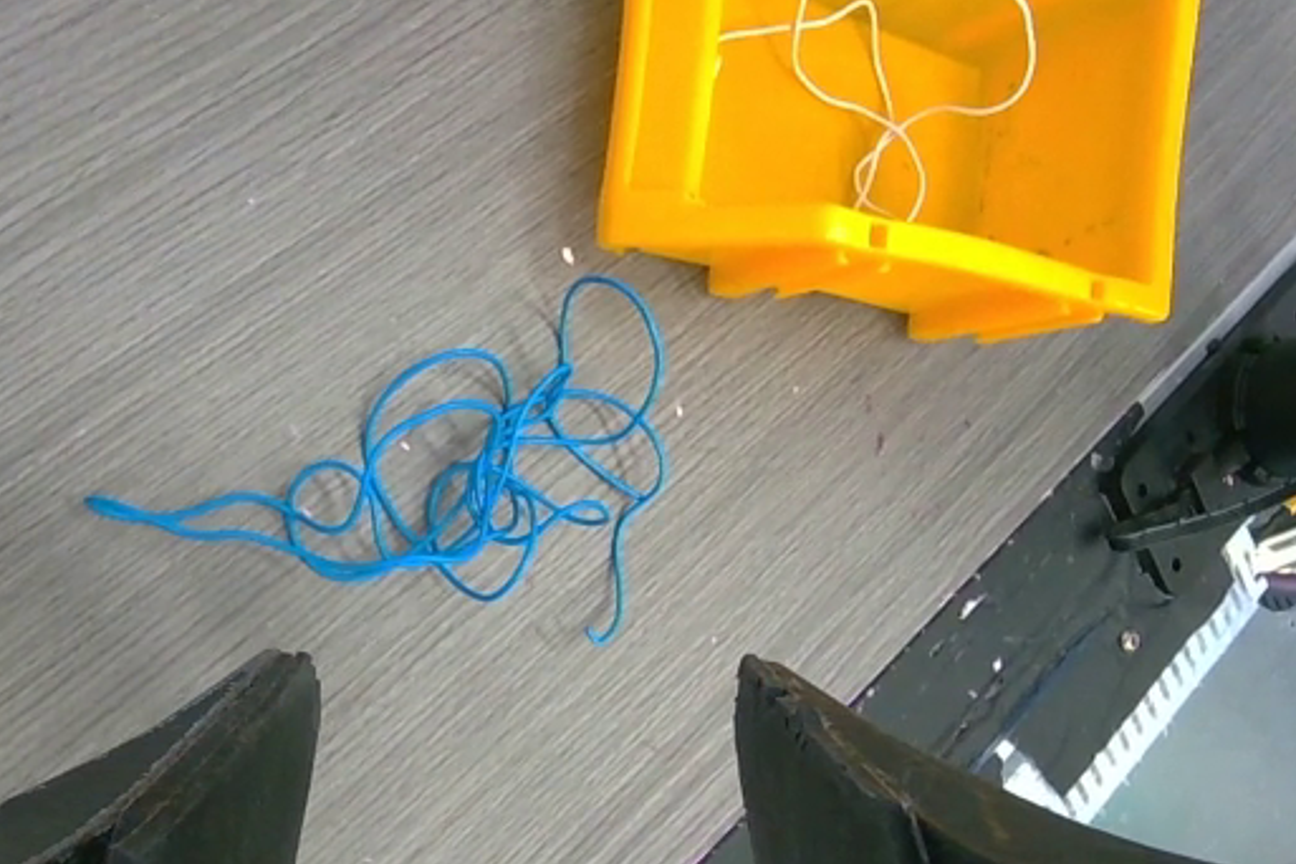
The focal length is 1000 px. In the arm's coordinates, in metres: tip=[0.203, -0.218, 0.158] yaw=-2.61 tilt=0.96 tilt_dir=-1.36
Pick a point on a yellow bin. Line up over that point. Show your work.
Yellow bin: pixel (1044, 228)
Spot straight below the gripper: (318, 620)
Offset right in the picture ≈ 0.242 m
Offset up in the picture ≈ 0.134 m
Picture right, in the arm's axes = (cos(yaw), sin(yaw)) = (cos(-2.61), sin(-2.61)) = (-0.862, -0.507)
Picture up, in the arm's axes = (-sin(yaw), cos(yaw)) = (0.507, -0.862)
Move = offset right · picture right + offset up · picture up = 0.242 · (-0.862, -0.507) + 0.134 · (0.507, -0.862) = (-0.141, -0.238) m
Target = tip + move = (0.203, -0.218) + (-0.141, -0.238) = (0.062, -0.456) m
Length of the move = √((-0.141)² + (-0.238)²) = 0.277 m
Lined up already (within 0.02 m)? 0.277 ≥ 0.02, so no
